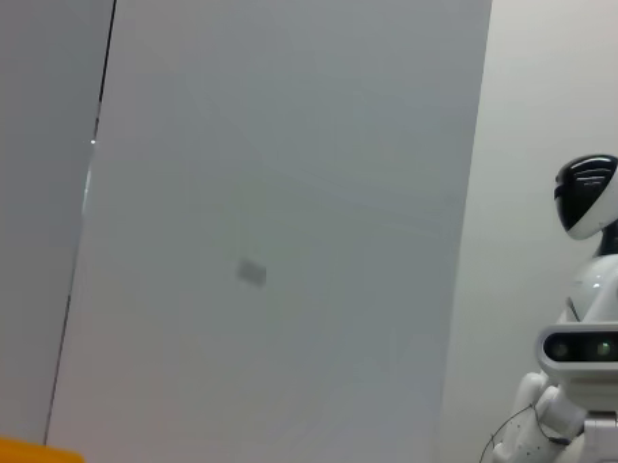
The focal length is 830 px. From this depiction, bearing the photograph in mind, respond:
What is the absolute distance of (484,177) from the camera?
2.629 metres

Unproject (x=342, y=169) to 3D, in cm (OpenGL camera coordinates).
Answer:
(3.4, 6.4, -84.4)

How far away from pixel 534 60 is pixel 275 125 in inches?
76.81

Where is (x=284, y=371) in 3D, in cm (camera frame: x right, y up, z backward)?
(-2.5, -14.2, -83.9)

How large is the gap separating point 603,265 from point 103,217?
1.409m

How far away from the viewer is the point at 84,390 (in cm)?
86.9

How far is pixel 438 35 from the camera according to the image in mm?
838

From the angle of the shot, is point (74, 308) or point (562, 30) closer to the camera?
point (74, 308)

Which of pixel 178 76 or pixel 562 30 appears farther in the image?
pixel 562 30

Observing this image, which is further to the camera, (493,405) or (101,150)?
(493,405)

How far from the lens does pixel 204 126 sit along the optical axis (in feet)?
2.849

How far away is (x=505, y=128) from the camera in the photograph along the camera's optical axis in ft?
8.613

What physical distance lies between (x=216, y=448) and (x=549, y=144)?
1.997 metres

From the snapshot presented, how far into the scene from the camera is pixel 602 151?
2570mm

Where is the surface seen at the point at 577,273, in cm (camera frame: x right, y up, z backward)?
(65.0, -10.2, -206.9)

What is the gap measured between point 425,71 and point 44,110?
37.8 centimetres

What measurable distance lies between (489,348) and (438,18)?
6.071 ft

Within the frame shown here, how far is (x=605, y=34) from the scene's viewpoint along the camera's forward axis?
102.00 inches

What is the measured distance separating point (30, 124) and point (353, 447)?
0.442m

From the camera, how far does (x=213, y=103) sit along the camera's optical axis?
2.850ft

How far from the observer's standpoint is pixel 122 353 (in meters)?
0.866
